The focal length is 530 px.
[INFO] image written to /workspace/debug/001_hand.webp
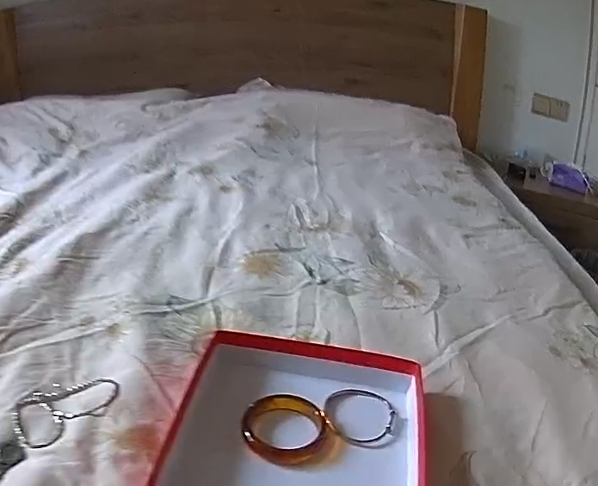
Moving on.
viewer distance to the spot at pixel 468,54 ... 1.84 m
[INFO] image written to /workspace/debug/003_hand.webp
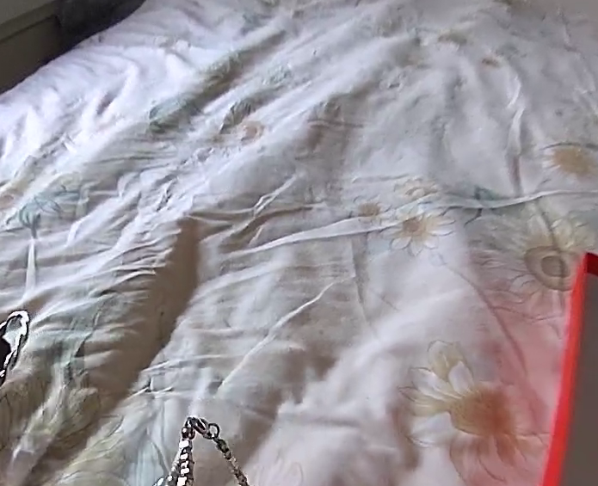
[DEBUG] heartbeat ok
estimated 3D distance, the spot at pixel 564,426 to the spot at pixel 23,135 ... 0.78 m
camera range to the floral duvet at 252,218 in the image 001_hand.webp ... 0.90 m
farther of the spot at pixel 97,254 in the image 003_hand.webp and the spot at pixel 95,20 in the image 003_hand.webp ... the spot at pixel 95,20 in the image 003_hand.webp
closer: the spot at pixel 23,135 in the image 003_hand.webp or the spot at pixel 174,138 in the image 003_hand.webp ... the spot at pixel 174,138 in the image 003_hand.webp
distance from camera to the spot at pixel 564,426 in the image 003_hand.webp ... 0.22 m
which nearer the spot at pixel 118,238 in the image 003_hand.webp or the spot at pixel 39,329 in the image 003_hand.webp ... the spot at pixel 39,329 in the image 003_hand.webp
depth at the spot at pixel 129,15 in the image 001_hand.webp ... 1.80 m
